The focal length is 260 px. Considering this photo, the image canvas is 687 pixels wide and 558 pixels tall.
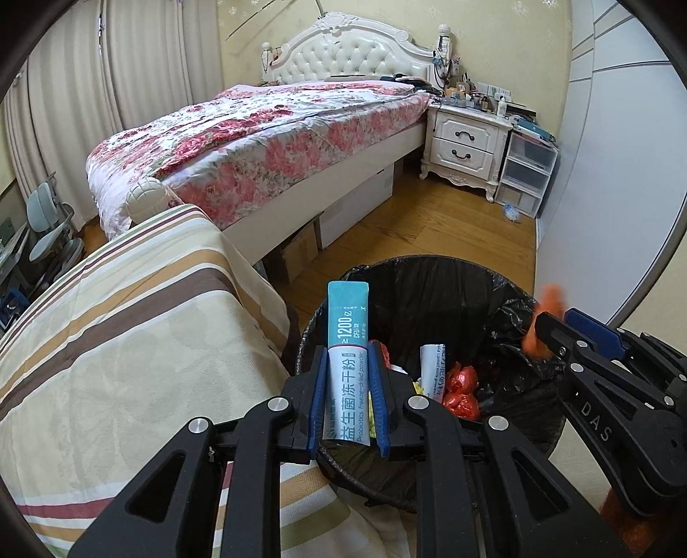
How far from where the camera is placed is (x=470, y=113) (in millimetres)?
1174

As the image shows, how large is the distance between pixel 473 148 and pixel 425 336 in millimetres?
1510

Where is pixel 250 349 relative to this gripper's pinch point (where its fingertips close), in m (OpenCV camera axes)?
(-0.061, 0.003, 0.026)

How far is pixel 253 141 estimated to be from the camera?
56.6cm

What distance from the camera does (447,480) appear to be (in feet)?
0.153

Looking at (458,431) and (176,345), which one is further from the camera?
(176,345)

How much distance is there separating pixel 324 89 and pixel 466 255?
125.9 centimetres

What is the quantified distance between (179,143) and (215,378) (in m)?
0.687

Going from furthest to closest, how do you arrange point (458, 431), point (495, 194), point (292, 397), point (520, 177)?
point (495, 194)
point (520, 177)
point (292, 397)
point (458, 431)

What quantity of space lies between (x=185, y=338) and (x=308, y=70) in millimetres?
2591

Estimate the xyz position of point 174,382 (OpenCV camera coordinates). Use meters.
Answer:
(-0.107, 0.058, 0.130)

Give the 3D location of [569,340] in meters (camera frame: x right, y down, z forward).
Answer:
(0.118, 0.027, 0.100)

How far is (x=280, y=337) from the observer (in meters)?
0.348

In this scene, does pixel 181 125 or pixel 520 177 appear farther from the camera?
pixel 520 177

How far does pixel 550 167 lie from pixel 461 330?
1569mm

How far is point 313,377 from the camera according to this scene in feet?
0.318

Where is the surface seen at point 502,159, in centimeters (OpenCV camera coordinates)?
(96.5, -80.8, 128.4)

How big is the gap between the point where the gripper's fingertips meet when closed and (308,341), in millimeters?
109

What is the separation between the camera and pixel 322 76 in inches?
68.50

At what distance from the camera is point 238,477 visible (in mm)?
47

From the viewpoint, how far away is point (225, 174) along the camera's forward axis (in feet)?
1.763

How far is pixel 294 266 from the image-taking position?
100.8 centimetres

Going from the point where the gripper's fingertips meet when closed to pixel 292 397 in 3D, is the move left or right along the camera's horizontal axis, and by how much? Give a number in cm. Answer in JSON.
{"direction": "left", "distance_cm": 1.9}

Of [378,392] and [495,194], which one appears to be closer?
[378,392]

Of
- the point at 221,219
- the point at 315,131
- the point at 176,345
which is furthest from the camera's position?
the point at 315,131

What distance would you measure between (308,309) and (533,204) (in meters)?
1.527

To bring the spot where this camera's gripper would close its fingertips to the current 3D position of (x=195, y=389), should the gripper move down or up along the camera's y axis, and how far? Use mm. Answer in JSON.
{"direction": "down", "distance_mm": 24}
